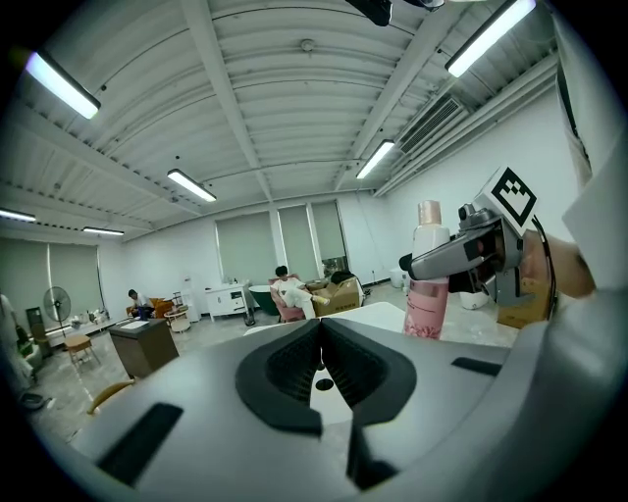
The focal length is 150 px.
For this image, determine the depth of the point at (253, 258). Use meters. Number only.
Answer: 3.655
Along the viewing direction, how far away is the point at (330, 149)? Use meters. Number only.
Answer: 2.204
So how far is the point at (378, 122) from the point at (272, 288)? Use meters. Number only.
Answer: 3.015
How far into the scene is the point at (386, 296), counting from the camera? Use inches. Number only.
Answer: 115.6
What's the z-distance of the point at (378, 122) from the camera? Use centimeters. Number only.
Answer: 142.9
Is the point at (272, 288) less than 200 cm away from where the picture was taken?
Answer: no
